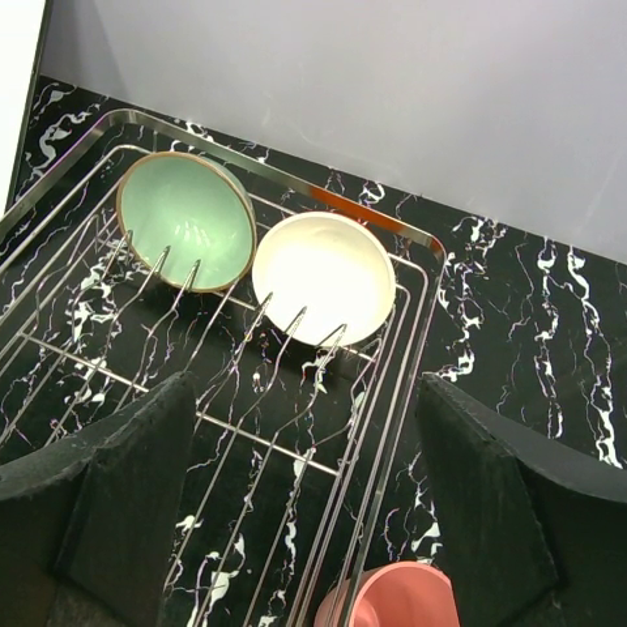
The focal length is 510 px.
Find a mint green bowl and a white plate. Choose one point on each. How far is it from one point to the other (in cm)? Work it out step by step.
Mint green bowl: at (180, 201), depth ≈ 42.3 cm
White plate: at (320, 261), depth ≈ 42.0 cm
Difference in the image plane ≈ 12.6 cm
Depth difference = 42.3 - 42.0 = 0.3 cm
Straight-line distance = √(difference in the image plane² + depth difference²) = √(12.6² + 0.3²) = 12.6 cm
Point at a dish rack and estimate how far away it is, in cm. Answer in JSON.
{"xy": [62, 329], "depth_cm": 43.9}
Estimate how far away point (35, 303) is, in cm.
44.6
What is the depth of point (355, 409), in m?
0.456
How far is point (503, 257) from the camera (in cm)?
58.6
